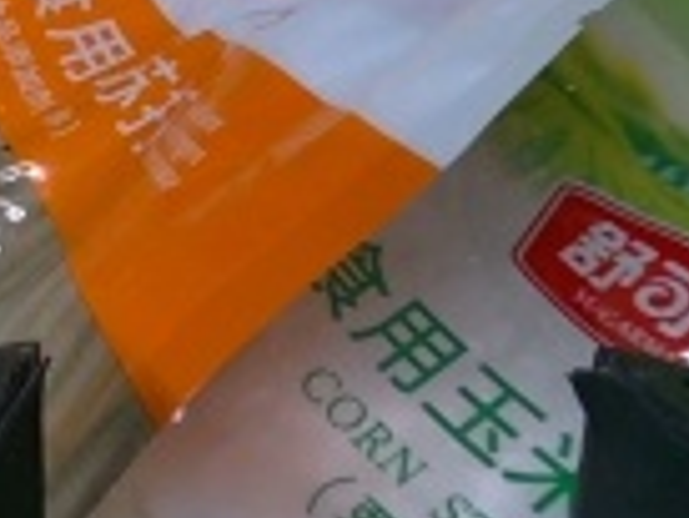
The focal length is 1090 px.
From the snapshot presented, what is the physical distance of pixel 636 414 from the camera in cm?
9.0

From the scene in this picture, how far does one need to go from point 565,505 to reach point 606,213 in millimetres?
41

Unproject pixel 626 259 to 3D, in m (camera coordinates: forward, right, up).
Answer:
(0.140, 0.034, 0.000)

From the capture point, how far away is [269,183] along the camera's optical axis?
0.397 ft

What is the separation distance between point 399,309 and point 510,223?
19mm

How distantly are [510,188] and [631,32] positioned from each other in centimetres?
3.0

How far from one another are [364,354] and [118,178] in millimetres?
42

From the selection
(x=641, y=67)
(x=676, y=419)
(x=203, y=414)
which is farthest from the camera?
(x=641, y=67)

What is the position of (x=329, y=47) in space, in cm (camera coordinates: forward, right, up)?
(13.9, -0.2, 2.6)

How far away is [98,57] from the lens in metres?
0.189

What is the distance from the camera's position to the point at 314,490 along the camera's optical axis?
120mm

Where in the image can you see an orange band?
(148, 168)

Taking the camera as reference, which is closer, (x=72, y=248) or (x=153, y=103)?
(x=72, y=248)

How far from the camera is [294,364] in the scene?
0.422 feet

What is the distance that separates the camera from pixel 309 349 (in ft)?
0.426

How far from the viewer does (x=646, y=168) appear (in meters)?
0.147

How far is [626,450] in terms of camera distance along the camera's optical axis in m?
0.092

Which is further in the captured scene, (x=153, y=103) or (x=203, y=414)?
(x=153, y=103)
